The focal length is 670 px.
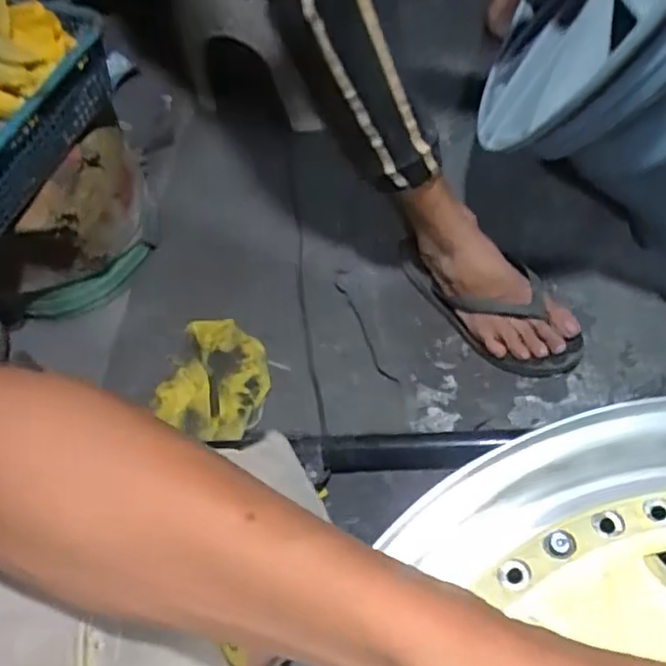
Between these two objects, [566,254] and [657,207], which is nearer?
[657,207]

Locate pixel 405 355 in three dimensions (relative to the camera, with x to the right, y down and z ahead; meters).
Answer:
(0.089, 0.028, 0.804)

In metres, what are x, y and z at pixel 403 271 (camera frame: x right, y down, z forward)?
(0.091, -0.076, 0.843)

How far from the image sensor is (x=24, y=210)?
75.8 cm

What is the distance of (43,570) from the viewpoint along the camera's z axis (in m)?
0.27

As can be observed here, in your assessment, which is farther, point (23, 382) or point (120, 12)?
point (120, 12)

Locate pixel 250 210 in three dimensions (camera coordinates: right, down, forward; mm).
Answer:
(-116, -174, 985)

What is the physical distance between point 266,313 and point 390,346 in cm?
17.3

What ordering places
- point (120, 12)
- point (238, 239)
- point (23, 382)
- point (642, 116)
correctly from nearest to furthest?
point (23, 382) < point (642, 116) < point (238, 239) < point (120, 12)

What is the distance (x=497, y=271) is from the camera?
30.66 inches

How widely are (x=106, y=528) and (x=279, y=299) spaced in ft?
2.14

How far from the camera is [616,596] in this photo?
0.31 meters

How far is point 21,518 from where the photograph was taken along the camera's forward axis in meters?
0.26

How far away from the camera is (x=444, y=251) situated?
31.40 inches

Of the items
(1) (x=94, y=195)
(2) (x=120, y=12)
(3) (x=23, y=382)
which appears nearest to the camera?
(3) (x=23, y=382)

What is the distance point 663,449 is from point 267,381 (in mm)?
525

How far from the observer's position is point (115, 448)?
263 mm

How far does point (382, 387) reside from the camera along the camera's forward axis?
78.6 centimetres

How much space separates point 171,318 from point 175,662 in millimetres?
680

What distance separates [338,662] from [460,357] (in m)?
0.59

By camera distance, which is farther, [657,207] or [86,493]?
[657,207]

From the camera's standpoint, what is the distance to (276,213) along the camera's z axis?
951 millimetres

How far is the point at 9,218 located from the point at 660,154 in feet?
2.14
